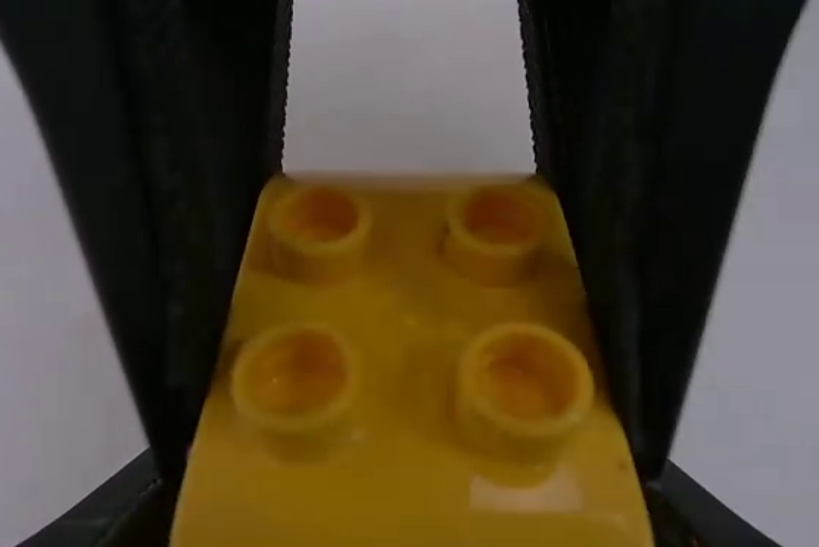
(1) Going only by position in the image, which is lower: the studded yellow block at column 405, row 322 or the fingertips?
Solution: the fingertips
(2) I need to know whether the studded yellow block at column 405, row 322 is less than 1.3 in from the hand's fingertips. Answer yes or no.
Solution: no
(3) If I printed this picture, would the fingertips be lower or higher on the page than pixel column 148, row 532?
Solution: higher
